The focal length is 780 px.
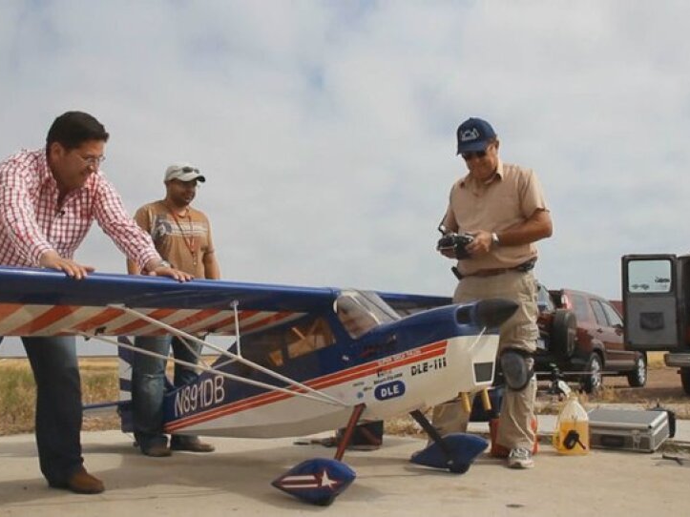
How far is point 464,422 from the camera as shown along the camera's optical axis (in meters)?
5.58

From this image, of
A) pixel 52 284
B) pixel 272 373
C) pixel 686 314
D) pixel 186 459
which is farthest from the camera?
pixel 686 314

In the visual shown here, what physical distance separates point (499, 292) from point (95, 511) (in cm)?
292

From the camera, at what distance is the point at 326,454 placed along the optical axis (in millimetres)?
5971

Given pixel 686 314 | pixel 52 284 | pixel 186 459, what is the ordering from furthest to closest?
pixel 686 314
pixel 186 459
pixel 52 284

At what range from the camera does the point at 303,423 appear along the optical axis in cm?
497

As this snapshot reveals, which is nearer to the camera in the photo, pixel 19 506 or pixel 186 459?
pixel 19 506

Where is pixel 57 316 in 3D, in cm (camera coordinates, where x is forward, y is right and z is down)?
(432, -160, 32)

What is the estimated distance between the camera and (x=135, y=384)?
5929 mm

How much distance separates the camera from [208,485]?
461cm

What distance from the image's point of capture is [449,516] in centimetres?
369

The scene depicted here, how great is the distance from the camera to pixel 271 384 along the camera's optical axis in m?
5.19

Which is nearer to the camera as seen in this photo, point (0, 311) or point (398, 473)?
point (0, 311)

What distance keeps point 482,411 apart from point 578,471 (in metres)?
1.83

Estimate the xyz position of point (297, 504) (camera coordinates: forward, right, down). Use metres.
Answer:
(4.11, -0.25, 1.30)

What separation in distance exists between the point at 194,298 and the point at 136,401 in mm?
1720

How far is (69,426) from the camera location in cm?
435

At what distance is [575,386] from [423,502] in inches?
420

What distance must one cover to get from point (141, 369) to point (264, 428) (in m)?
1.29

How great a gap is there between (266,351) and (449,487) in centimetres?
157

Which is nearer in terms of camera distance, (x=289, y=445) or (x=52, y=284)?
(x=52, y=284)

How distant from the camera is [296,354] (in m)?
5.09

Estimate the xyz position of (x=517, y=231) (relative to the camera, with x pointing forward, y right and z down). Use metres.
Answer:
(5.26, 1.16, -0.18)
